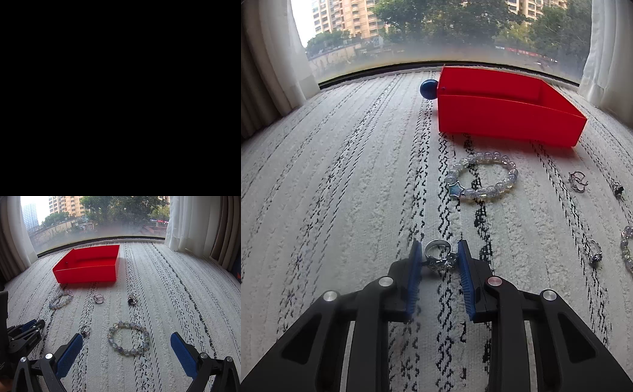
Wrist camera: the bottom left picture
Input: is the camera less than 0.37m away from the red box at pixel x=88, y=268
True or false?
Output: True
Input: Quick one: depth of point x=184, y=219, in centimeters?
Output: Roughly 37.2cm
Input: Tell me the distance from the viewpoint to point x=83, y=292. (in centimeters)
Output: Roughly 28.1cm
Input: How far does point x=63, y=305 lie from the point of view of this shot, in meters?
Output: Roughly 0.251m
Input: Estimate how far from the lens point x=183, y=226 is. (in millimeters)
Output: Roughly 401mm
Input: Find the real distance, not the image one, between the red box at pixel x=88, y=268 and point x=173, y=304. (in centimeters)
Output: Roughly 23.7cm
